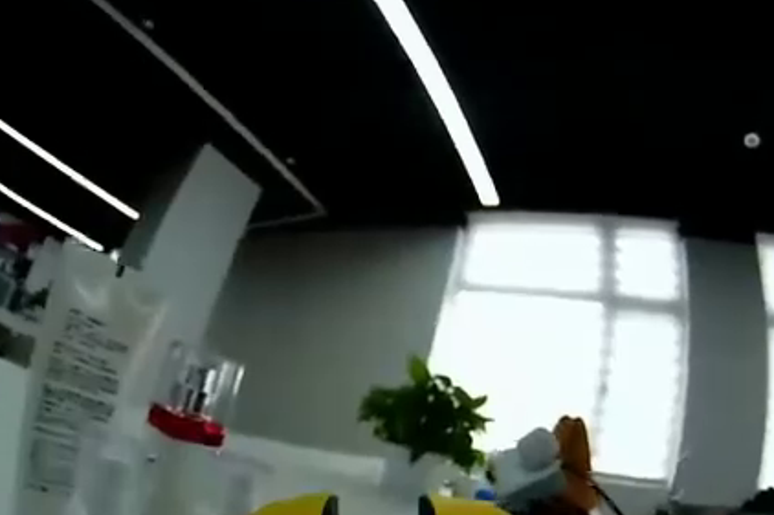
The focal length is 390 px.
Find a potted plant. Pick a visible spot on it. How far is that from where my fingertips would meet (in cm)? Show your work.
Where the fingertips would meet: at (362, 467), depth ≈ 12.4 cm
Potted plant: at (430, 418), depth ≈ 95.6 cm
Forward = object depth - fingertip depth = 95.6 - 12.4 = 83.2 cm
Right of the fingertips ≈ 15.5 cm
Down from the fingertips ≈ 20.6 cm
Straight-line distance = √(forward² + right² + down²) = √(83.2² + 15.5² + 20.6²) = 87.1 cm
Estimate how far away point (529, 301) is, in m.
2.531
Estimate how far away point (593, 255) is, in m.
2.407
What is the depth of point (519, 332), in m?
2.486
